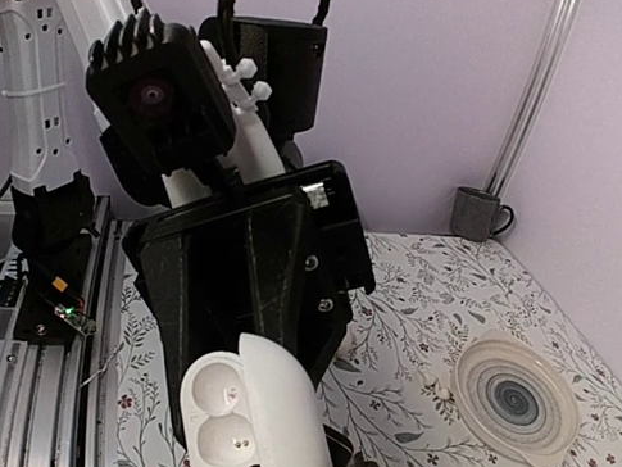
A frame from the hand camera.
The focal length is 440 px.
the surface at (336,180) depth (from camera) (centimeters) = 17.2
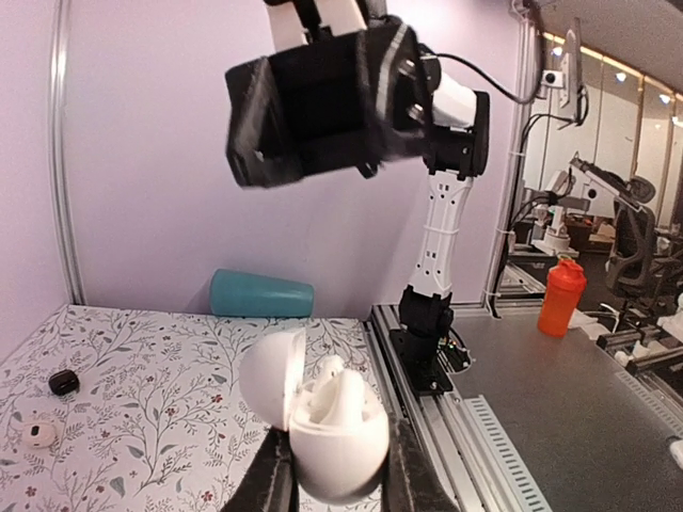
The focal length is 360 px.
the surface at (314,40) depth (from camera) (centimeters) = 17.3
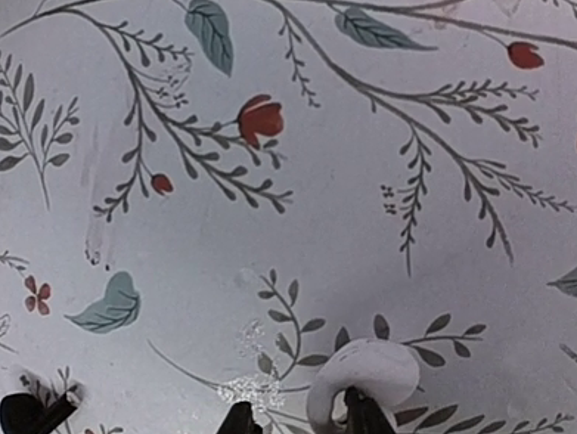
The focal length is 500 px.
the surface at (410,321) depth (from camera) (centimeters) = 10.7
